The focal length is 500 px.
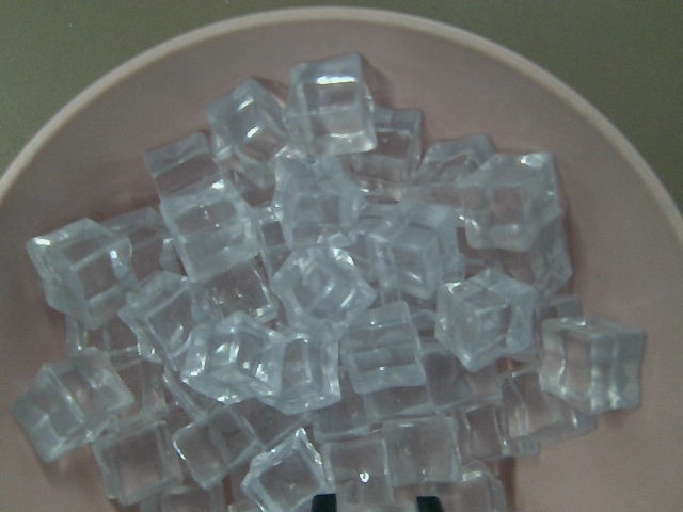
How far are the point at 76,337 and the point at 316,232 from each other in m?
0.084

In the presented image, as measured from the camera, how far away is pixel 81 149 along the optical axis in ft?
0.455

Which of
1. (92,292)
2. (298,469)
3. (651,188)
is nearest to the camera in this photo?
(651,188)

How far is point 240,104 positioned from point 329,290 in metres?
0.063

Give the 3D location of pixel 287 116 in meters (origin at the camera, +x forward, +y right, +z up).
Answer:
(0.150, -0.016, 0.043)

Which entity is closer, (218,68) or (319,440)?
(218,68)

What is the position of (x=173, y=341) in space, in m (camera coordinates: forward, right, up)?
(0.157, -0.053, -0.026)

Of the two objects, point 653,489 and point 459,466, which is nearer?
point 653,489

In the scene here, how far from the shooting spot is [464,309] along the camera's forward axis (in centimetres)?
15.0

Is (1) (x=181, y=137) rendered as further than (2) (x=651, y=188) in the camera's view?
Yes

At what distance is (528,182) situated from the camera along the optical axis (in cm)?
13.8

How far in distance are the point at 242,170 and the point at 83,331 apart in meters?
0.071

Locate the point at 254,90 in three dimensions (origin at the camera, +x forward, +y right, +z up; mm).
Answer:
(149, -26, 51)

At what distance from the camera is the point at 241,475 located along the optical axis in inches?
6.56

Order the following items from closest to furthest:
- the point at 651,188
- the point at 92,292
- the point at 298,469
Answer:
the point at 651,188
the point at 92,292
the point at 298,469

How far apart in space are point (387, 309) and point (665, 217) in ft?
0.262

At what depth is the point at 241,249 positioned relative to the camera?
159mm

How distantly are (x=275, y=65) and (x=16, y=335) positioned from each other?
110mm

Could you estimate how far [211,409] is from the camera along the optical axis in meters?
0.164

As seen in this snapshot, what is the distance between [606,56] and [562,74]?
2.2 centimetres

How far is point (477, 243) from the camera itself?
152mm

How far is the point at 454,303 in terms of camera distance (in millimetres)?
152

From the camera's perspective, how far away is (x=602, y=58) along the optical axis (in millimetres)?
226
